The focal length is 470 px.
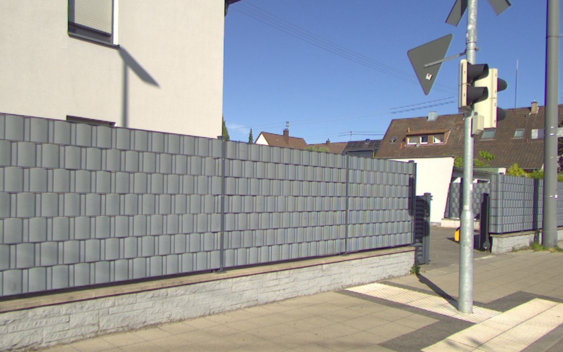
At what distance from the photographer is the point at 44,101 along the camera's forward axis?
330 inches

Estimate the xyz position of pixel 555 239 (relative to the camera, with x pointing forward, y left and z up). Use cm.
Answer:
(1371, -724, -166)

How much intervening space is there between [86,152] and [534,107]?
5637 cm

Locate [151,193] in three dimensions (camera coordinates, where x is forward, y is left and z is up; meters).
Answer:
(4.52, 1.29, -0.16)

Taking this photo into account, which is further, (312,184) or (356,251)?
(356,251)

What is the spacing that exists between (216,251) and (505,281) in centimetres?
558

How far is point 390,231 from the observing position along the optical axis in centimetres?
818

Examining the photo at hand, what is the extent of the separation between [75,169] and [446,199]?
18.9 metres

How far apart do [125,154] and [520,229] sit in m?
11.9

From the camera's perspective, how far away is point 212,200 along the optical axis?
16.9 ft

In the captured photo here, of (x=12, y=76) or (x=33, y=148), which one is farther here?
(x=12, y=76)

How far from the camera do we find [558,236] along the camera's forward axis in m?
16.0

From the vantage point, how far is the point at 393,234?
8174 mm

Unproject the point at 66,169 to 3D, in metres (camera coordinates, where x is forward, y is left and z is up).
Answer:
(3.89, 1.87, 0.06)

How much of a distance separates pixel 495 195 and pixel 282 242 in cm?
830

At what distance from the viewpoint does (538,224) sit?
14627 mm

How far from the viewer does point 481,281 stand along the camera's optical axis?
8.27 metres

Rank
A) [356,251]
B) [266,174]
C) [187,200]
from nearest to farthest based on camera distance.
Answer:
[187,200] < [266,174] < [356,251]

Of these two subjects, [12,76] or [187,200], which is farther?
[12,76]

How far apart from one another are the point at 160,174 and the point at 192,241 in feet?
2.61

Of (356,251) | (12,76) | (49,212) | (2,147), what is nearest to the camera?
(2,147)

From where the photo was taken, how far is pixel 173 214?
4724 millimetres

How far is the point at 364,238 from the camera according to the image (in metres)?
7.49
